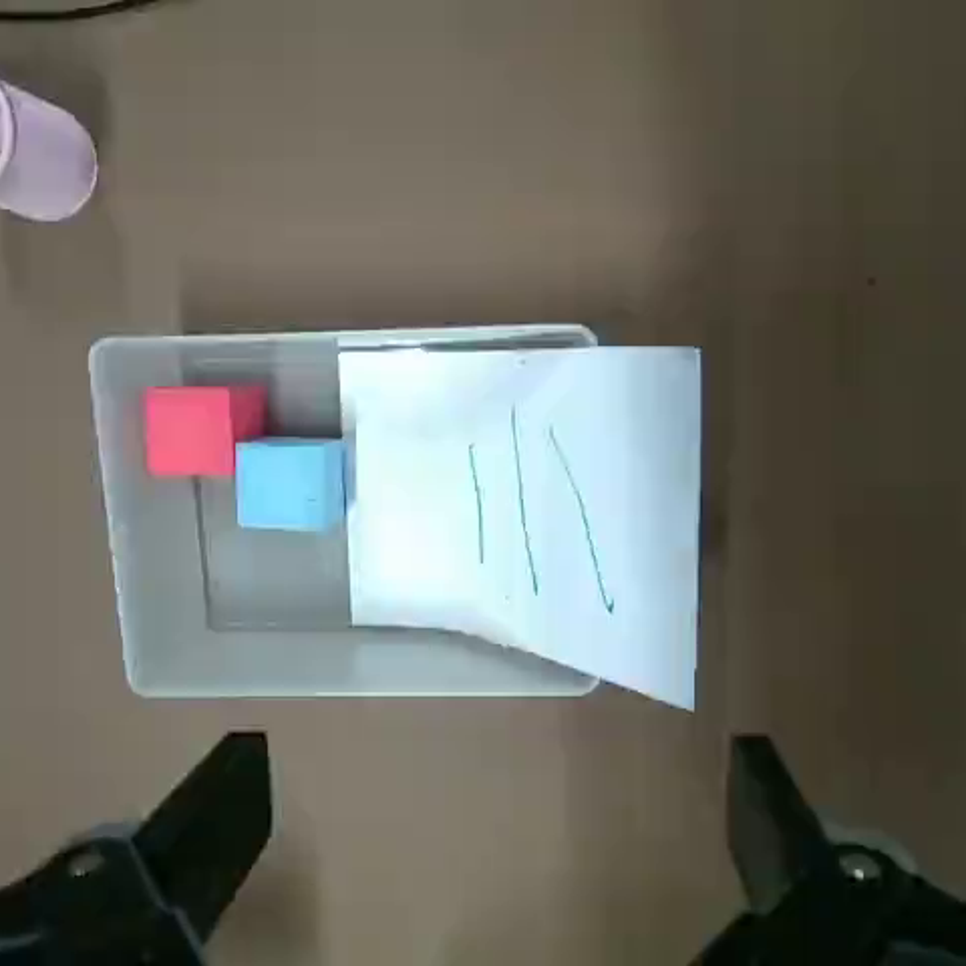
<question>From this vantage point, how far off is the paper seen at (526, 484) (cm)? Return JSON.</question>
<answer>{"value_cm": 56.0}</answer>
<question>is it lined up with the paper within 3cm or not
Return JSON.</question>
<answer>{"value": true}</answer>
